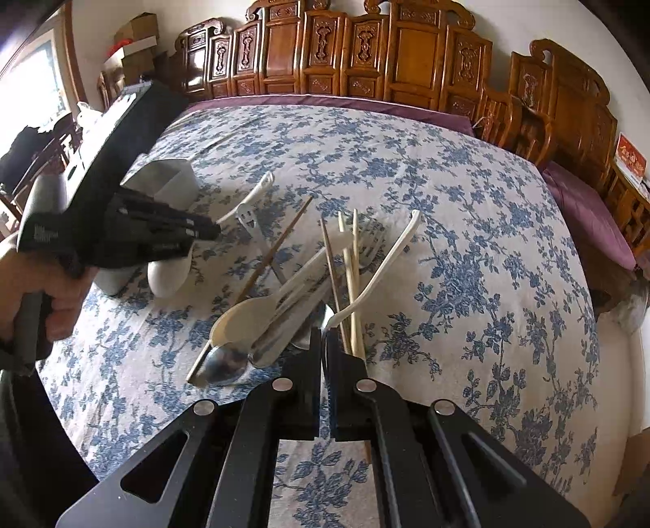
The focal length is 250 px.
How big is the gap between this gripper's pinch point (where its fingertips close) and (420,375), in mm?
93

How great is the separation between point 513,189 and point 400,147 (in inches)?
8.65

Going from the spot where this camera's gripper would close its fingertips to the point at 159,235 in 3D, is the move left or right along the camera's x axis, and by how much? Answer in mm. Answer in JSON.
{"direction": "left", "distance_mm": 96}

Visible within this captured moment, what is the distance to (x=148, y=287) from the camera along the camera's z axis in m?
0.23

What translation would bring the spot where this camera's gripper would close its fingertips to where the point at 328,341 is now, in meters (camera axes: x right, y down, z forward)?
(0.001, -0.006, -0.017)

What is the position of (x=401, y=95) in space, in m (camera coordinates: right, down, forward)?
(0.362, -0.831, 0.902)

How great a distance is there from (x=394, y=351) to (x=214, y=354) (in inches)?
5.44

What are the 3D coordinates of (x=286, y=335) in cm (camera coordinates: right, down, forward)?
(-2.9, 4.8, 19.1)

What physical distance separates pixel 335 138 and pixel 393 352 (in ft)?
1.25

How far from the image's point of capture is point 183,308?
8.33 inches

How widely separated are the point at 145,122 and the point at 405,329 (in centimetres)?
22.8

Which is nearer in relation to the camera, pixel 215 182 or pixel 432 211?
pixel 432 211

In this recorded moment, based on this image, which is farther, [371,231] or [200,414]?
[371,231]

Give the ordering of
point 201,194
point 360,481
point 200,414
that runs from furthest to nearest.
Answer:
point 201,194, point 360,481, point 200,414

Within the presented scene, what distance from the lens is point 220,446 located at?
0.06 metres

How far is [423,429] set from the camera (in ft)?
0.21

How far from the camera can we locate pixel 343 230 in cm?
25.9

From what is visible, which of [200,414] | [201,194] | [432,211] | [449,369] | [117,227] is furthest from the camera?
[201,194]

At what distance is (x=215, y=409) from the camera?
6.4 cm

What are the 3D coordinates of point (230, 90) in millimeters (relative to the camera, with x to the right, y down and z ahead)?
(-582, -1146, 1168)

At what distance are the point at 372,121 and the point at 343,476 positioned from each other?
59.3 centimetres

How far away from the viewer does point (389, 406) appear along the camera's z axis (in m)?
0.07

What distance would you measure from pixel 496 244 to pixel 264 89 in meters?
1.44

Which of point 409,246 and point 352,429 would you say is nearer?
point 352,429

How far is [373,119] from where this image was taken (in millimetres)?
476

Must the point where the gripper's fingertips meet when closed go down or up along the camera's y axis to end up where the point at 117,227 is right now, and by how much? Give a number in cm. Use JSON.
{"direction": "up", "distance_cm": 6.0}

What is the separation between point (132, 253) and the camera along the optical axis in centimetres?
10.5
